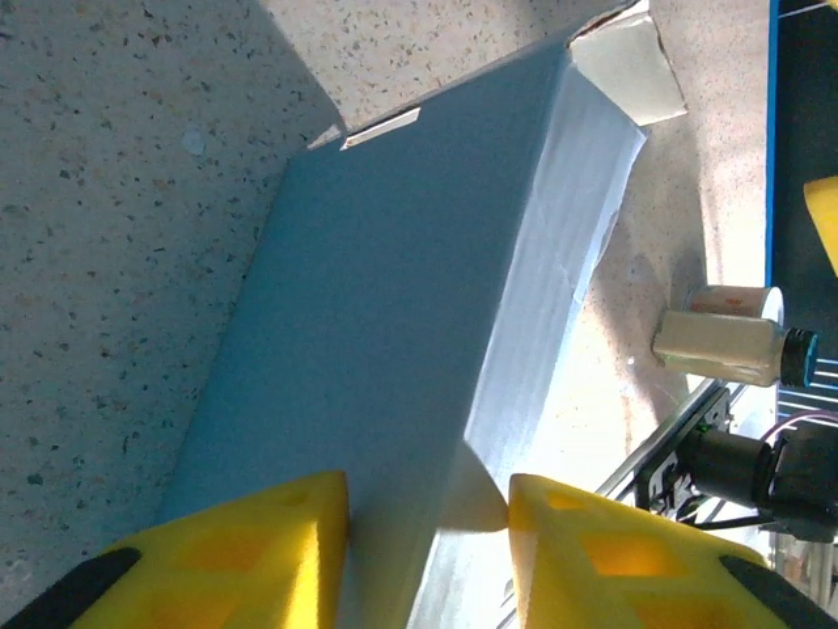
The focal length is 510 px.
Let's figure out how wide the container at <749, 350> is. Answer in mm. Just the number.
51
